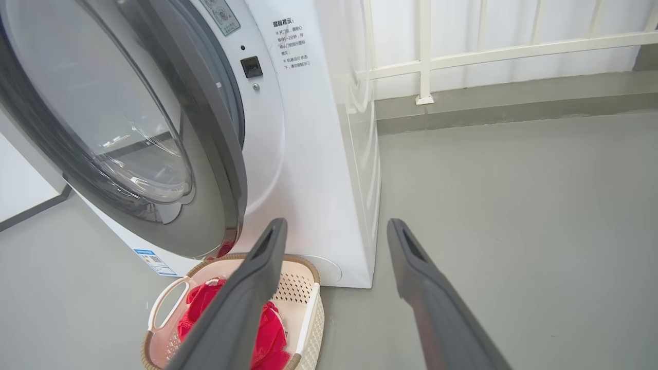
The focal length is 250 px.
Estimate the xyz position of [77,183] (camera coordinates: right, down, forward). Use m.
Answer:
(-0.457, -0.041, 0.447)

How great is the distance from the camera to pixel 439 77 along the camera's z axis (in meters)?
1.157

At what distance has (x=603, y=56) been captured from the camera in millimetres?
957

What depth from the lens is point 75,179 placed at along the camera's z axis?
445 millimetres

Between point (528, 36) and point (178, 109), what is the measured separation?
1299mm

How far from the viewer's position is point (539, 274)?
510 millimetres

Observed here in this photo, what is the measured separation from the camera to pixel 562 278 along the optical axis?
49.3 centimetres

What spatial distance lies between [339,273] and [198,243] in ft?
0.923

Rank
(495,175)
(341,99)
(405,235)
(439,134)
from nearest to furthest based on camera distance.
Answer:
(405,235) < (341,99) < (495,175) < (439,134)

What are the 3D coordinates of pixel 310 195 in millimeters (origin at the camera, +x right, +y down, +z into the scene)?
(-28, -17, 404)

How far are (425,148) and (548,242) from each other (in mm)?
540

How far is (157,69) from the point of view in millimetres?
184

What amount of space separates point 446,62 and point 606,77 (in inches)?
25.62

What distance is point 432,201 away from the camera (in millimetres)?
750

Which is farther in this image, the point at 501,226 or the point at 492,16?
the point at 492,16

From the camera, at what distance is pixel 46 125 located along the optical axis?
0.417 meters

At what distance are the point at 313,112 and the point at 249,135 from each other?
119mm

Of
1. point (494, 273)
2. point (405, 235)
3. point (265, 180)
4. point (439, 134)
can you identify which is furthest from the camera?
point (439, 134)

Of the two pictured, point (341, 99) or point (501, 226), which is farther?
point (501, 226)

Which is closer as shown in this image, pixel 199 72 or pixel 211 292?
pixel 199 72

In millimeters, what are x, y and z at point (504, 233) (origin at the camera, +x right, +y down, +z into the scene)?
(429, 68, 607)

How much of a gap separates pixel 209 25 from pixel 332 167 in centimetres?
22.4

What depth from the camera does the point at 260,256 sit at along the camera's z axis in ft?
0.286
